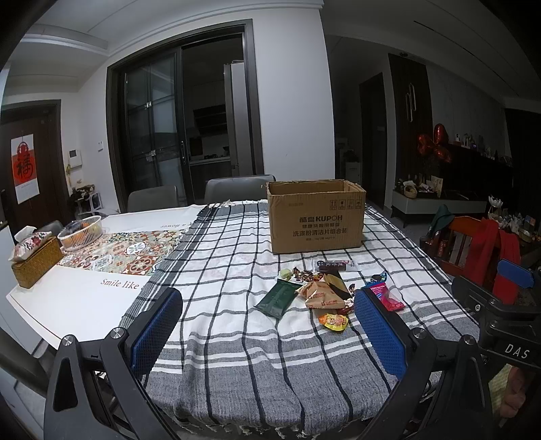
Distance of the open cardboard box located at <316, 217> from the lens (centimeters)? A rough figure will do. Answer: 47 cm, roughly.
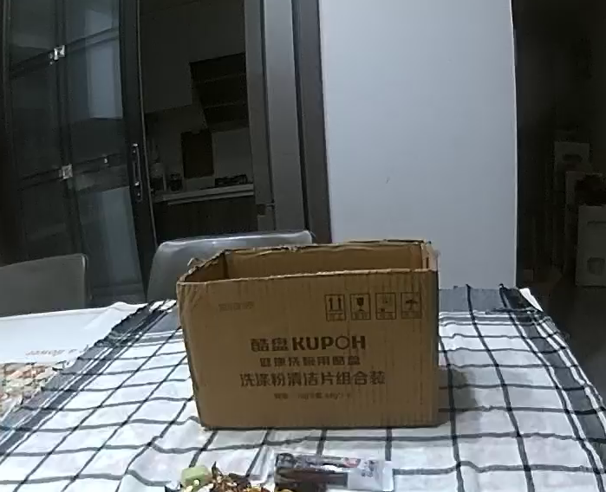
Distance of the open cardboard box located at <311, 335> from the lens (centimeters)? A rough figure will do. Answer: 46 cm, roughly.
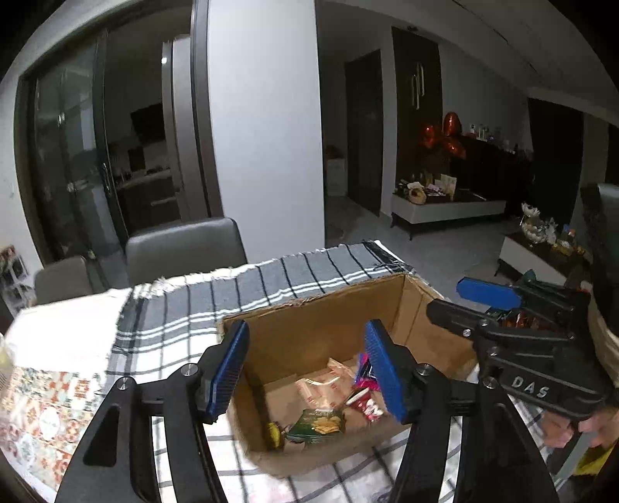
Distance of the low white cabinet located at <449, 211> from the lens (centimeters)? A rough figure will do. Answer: 219 cm, roughly.
